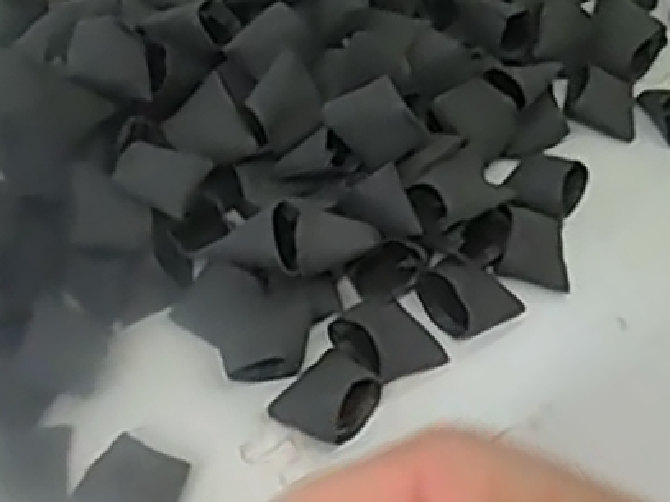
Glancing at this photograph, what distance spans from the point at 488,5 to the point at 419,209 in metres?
0.13

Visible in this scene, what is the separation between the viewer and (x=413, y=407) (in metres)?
0.48

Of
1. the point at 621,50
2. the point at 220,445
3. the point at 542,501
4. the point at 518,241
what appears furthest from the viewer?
the point at 621,50

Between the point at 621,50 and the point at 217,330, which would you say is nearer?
the point at 217,330

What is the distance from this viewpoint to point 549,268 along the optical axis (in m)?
0.51

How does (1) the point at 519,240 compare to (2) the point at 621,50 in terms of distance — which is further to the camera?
(2) the point at 621,50

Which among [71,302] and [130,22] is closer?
[71,302]

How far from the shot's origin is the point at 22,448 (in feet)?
1.47

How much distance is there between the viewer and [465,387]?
1.578ft

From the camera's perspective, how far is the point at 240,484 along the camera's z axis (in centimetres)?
45.1

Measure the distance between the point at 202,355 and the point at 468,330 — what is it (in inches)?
4.73

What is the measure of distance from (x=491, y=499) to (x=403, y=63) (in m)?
0.34

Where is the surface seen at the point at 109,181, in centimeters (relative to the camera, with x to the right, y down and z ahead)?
(-10.1, -3.1, 47.9)

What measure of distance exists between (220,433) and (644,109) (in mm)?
290

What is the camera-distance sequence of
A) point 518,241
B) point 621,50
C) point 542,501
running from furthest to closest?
point 621,50, point 518,241, point 542,501

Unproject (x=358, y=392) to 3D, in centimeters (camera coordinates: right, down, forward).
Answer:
(1.0, 5.9, 45.6)

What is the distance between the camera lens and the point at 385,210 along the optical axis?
487 millimetres

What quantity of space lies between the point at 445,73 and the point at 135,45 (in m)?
0.15

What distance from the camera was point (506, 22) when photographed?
0.55m

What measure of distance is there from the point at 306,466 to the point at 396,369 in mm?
60

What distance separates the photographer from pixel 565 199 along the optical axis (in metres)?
0.53

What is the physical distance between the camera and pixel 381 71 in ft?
1.64

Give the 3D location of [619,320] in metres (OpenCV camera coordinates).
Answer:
(0.132, 0.032, 0.505)
